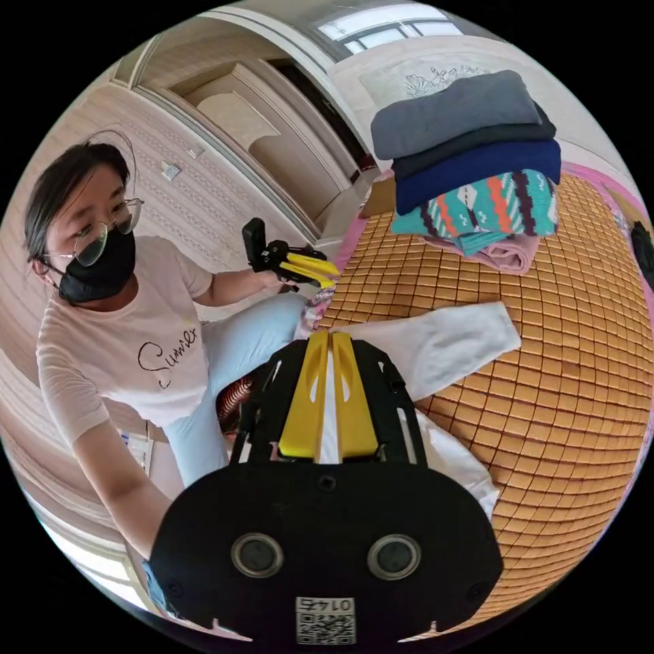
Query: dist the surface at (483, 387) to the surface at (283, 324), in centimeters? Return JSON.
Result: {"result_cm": 51.3}
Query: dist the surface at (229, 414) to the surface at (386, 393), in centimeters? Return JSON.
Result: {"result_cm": 79.7}
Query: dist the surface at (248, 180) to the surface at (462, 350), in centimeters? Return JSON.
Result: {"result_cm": 175.2}
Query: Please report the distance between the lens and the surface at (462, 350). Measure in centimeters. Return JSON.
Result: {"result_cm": 27.2}
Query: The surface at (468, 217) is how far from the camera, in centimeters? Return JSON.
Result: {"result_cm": 22.6}
